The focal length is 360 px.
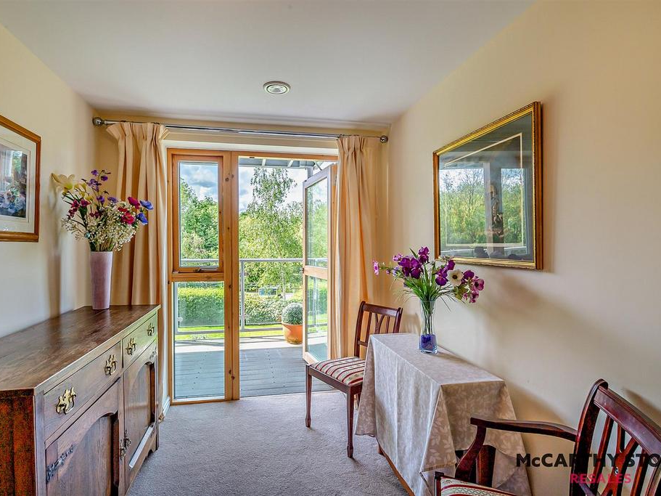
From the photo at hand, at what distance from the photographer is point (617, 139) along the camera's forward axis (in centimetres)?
124

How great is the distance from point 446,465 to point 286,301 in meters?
3.76

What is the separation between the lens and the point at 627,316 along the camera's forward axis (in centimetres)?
121

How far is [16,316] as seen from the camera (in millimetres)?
1738

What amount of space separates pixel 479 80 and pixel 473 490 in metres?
1.92

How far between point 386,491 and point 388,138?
2.62 meters

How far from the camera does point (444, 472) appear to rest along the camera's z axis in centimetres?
169

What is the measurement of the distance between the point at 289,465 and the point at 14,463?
1.58 m

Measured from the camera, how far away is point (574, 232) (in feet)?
4.61

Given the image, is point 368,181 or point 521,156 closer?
point 521,156

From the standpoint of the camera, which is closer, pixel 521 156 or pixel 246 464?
pixel 521 156

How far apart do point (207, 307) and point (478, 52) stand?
276cm

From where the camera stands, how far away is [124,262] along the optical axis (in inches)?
107

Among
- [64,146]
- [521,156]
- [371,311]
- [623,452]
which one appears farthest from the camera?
[371,311]

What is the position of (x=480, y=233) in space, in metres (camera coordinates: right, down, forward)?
(0.79, -0.08, 1.90)

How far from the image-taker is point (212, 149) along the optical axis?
3123mm

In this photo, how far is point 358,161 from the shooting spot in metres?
3.12

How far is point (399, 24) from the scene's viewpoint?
5.56 ft

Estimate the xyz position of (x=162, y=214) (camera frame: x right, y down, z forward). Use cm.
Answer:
(-131, -26, 279)

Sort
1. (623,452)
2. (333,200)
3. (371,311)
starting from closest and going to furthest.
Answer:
1. (623,452)
2. (371,311)
3. (333,200)

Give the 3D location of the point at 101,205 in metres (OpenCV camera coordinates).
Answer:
(-1.42, -0.26, 2.21)

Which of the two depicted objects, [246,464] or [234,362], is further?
[234,362]

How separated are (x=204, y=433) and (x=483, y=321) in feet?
6.85
